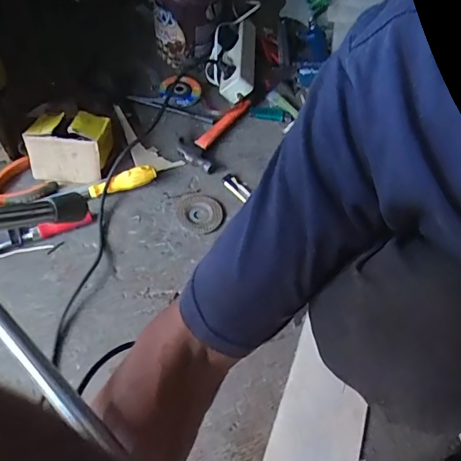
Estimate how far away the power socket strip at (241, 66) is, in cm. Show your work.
Edge pixels: (244, 20), (235, 104)
True size: about 17.6 cm
Size in the image = sqrt((244 - 235)^2 + (104 - 20)^2) = 84 px
Focal length: about 470 px
Distance = focal length * true size / size in the image = 470 * 17.6 / 84 = 98.5 cm
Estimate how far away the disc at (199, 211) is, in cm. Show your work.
Edge pixels: (175, 212), (224, 212)
True size: about 8.0 cm
Size in the image = 224 - 175 = 49 px
Distance = focal length * true size / size in the image = 470 * 8.0 / 49 = 76.7 cm
